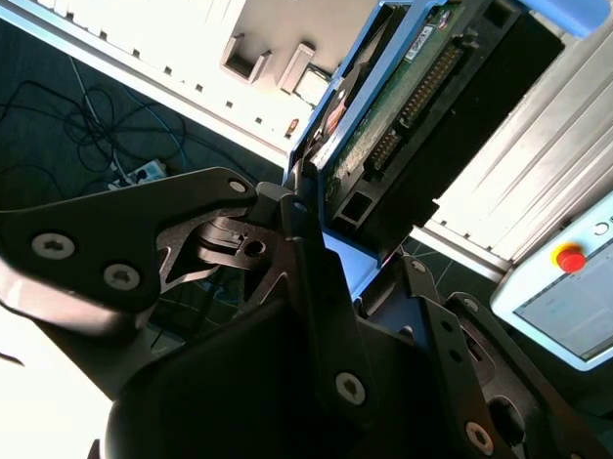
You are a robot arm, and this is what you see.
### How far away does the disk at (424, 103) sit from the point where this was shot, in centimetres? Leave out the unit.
11.6

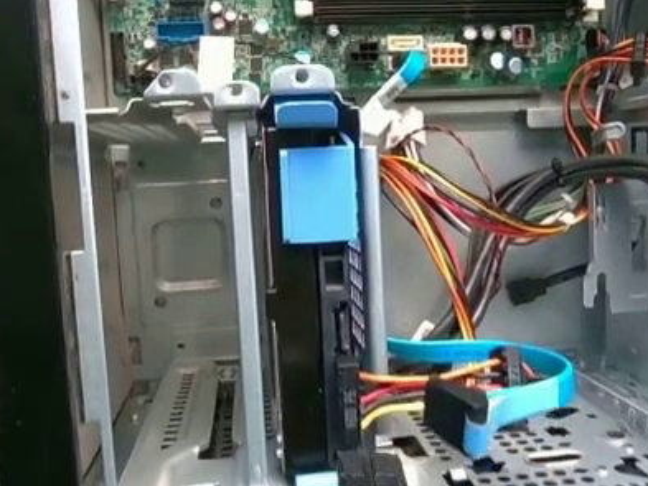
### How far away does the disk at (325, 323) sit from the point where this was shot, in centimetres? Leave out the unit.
18.7

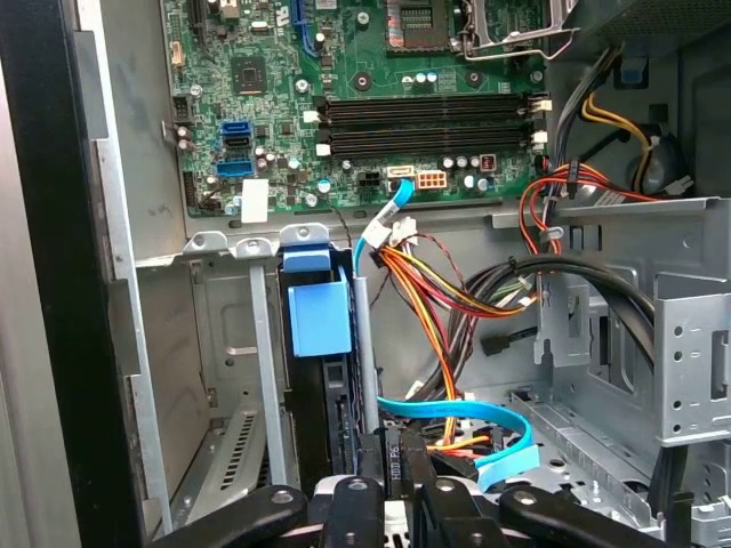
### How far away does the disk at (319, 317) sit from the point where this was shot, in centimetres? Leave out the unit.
16.3

